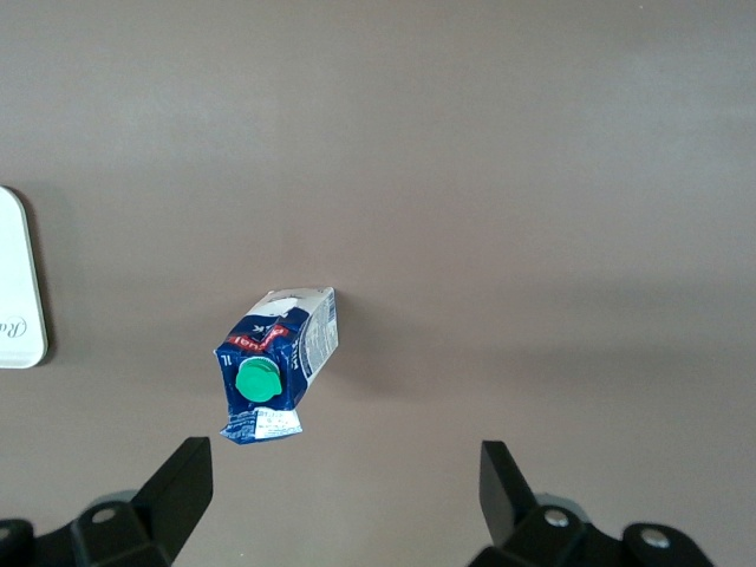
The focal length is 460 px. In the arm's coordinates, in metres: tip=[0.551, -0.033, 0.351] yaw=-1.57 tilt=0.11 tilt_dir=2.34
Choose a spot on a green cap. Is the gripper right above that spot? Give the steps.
Green cap: pixel (258, 378)
Going straight down, the gripper lands at: (392, 278)
Error right in the picture: about -0.090 m
Error up in the picture: about -0.040 m
Picture right, in the arm's axes = (cos(yaw), sin(yaw)) = (cos(-1.57), sin(-1.57)) = (0.001, -1.000)
Picture up, in the arm's axes = (-sin(yaw), cos(yaw)) = (1.000, 0.001)
Move = error right * picture right + error up * picture up = -0.090 * (0.001, -1.000) + (-0.040) * (1.000, 0.001) = (-0.040, 0.090) m
Target = tip + move = (0.551, -0.033) + (-0.040, 0.090) = (0.511, 0.057) m
Distance to move = sqrt((-0.040)^2 + 0.090^2) = 0.098 m
Lined up (within 0.02 m)? 0.098 >= 0.02, so no
